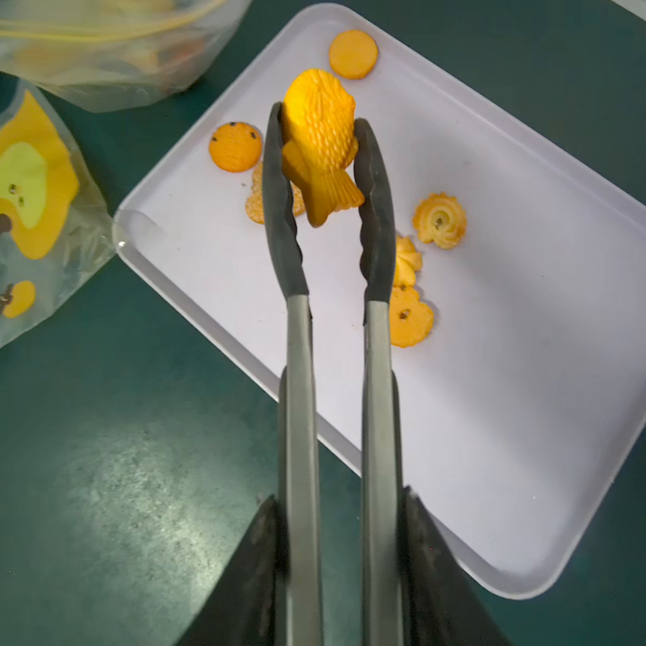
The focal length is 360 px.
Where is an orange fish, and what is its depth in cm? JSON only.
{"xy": [322, 146], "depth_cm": 13.0}
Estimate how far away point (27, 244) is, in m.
0.28
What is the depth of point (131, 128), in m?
0.31
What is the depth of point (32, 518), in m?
0.24
